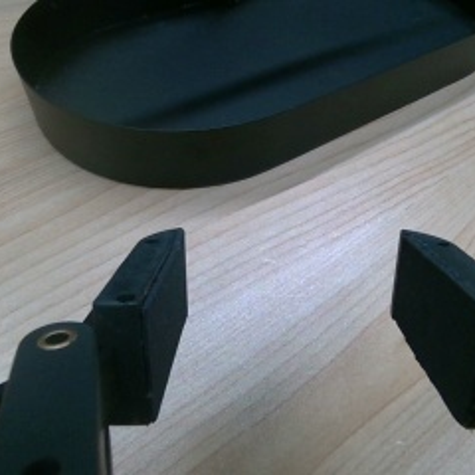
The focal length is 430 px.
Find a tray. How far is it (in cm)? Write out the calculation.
Location: (187, 94)
Opposite edges: (28, 94), (426, 94)
Apparent size = 426 - 28 = 398 px
True size ~ 19.3 cm
Depth = focal length * true size / apparent size = 430 * 19.3 / 398 = 20.9 cm
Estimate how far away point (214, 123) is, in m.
0.207
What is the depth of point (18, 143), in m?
0.194
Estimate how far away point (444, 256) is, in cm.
8.6
